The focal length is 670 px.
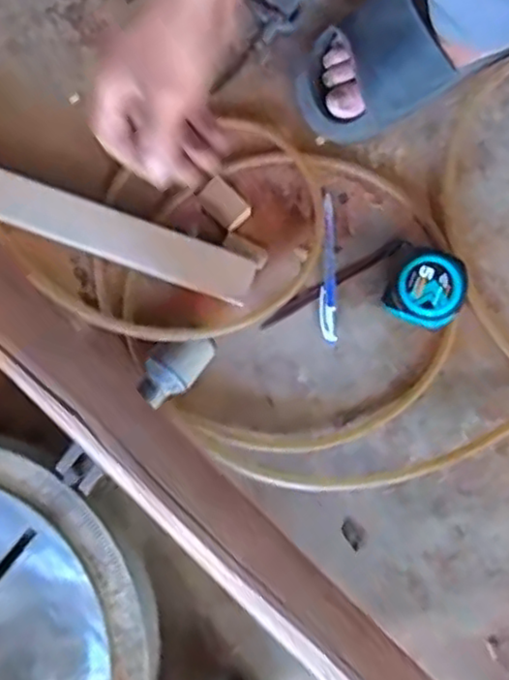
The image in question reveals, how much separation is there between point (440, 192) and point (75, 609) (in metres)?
0.434

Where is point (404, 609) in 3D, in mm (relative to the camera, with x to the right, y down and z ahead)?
(120, 211, 557)

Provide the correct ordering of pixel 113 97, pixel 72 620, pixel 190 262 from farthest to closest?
pixel 190 262, pixel 72 620, pixel 113 97

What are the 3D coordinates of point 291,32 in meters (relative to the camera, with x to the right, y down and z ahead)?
(0.035, -0.284, 0.593)

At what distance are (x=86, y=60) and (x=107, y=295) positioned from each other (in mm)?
222

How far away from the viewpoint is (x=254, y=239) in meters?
0.584

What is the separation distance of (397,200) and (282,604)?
337 millimetres

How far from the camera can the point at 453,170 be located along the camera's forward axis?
575 mm

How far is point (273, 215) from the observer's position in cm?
58.7

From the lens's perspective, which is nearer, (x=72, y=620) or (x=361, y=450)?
(x=72, y=620)

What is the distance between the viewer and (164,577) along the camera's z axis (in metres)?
0.571

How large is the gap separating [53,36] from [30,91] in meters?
0.060

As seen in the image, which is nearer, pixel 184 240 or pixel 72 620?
pixel 72 620

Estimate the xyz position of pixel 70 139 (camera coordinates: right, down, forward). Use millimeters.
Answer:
(-164, -181, 595)

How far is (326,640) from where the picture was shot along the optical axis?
17.53 inches

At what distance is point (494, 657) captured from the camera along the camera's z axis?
546 mm

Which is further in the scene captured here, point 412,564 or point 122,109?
point 412,564

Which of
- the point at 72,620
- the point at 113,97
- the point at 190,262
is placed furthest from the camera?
the point at 190,262

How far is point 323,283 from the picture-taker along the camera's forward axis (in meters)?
0.578

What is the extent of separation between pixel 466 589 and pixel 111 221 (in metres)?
0.415

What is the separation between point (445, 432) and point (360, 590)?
143 millimetres

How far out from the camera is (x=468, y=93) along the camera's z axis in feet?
1.903

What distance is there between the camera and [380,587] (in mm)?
561
